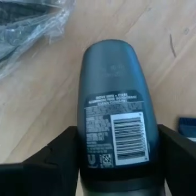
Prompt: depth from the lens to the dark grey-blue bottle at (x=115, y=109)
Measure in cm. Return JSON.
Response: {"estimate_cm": 8.1}

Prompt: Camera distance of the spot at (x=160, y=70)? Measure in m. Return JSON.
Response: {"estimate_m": 0.103}

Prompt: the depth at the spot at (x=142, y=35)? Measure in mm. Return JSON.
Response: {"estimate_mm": 98}

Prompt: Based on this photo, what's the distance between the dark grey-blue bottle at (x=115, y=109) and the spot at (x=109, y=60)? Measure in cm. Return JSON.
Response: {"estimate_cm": 2.5}

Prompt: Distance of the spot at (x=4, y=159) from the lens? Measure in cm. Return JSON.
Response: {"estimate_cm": 11.4}

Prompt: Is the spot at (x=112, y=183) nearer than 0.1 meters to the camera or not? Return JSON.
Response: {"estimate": true}

